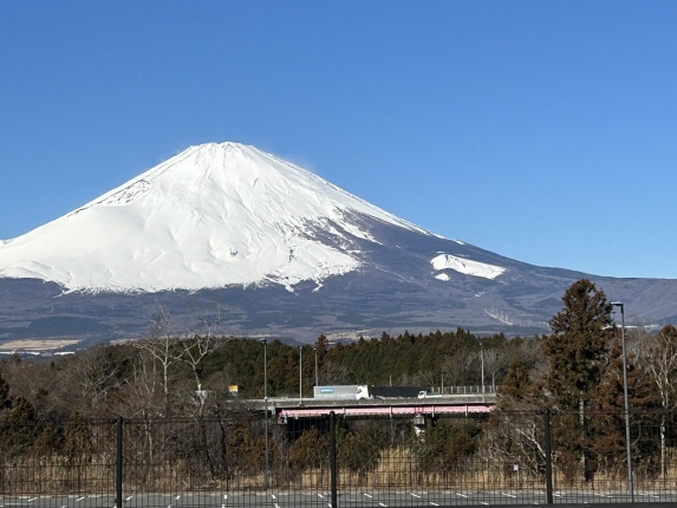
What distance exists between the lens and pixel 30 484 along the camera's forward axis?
2000 centimetres

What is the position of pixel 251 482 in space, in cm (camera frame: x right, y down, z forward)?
(-158, 412, 2214)

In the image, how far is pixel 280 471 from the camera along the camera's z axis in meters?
21.4

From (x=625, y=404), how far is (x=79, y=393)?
4769 cm

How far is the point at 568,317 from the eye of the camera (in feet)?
127

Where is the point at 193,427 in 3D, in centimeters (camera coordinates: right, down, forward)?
(-274, 326, 2312)

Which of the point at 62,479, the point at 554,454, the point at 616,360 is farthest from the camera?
the point at 616,360

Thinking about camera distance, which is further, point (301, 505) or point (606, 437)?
point (606, 437)

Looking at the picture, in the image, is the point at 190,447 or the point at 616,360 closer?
the point at 190,447

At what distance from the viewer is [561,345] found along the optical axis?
124 ft

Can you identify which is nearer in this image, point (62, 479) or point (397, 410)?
point (62, 479)

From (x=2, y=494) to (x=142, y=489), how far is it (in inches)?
96.1

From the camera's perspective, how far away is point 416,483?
20.3 m

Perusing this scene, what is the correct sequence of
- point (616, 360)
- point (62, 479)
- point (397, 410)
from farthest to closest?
1. point (397, 410)
2. point (616, 360)
3. point (62, 479)

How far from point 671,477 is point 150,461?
906cm

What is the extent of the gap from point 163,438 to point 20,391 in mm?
43909

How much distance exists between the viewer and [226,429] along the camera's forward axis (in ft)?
81.8

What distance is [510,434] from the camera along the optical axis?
2544cm

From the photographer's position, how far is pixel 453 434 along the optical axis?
25.8m

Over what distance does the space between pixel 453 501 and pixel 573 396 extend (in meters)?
15.7

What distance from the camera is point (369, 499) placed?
2233 cm

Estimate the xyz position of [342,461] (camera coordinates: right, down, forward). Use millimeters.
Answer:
(62, 3666, 21736)

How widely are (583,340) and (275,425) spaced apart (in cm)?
1786
